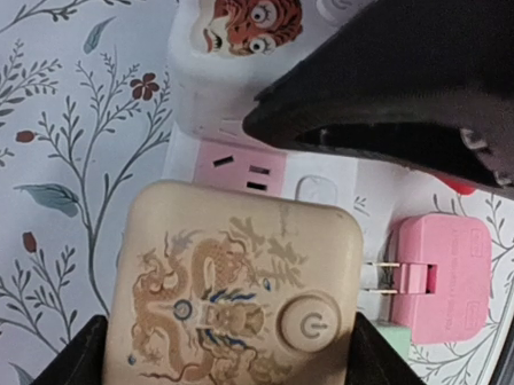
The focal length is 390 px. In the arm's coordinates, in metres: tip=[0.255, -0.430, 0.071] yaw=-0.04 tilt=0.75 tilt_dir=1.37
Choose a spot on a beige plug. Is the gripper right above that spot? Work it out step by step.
Beige plug: pixel (234, 313)
Where the gripper would land: (226, 338)
Offset right in the picture ≈ -0.001 m
Offset up in the picture ≈ 0.010 m
Picture right, in the arm's axes = (cos(yaw), sin(yaw)) = (cos(-0.04), sin(-0.04)) = (0.999, -0.040)
Picture up, in the arm's axes = (-sin(yaw), cos(yaw)) = (0.040, 0.999)
Move = offset right * picture right + offset up * picture up = -0.001 * (0.999, -0.040) + 0.010 * (0.040, 0.999) = (-0.001, 0.010) m
Goal = tip + move = (0.255, -0.430) + (-0.001, 0.010) = (0.254, -0.420) m
Distance to move = sqrt((-0.001)^2 + 0.010^2) = 0.010 m
Lined up (within 0.02 m)? 0.010 < 0.02, so yes
